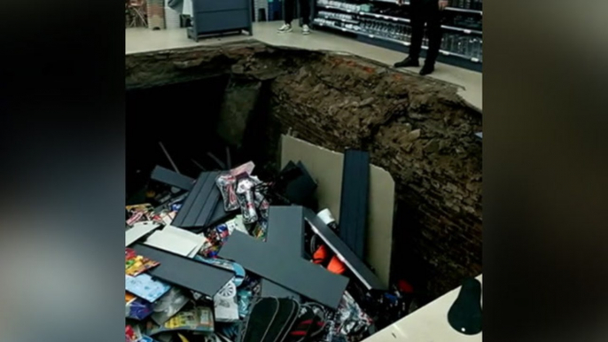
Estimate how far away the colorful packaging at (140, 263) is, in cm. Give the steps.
Endpoints: (125, 263), (159, 263)
True span ≈ 25.4 cm
Span in the image = 159 − 125 = 34 px
Focal length ≈ 540 px
Distance = focal length × true span / span in the image = 540 × 25.4 / 34 = 403.4 cm
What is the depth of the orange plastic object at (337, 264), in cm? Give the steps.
Endpoints: (328, 261), (345, 270)
True span ≈ 15.2 cm
Span in the image = √((345 − 328)² + (270 − 261)²) = 19 px
Distance = focal length × true span / span in the image = 540 × 15.2 / 19 = 432.0 cm
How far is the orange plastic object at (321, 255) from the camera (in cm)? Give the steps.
Endpoints: (326, 246), (313, 262)
True span ≈ 17.1 cm
Span in the image = √((326 − 313)² + (262 − 246)²) = 21 px
Distance = focal length × true span / span in the image = 540 × 17.1 / 21 = 439.7 cm
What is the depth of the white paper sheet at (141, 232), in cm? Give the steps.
Endpoints: (125, 246), (159, 224)
True span ≈ 33.7 cm
Span in the image = √((159 − 125)² + (246 − 224)²) = 40 px
Distance = focal length × true span / span in the image = 540 × 33.7 / 40 = 454.9 cm
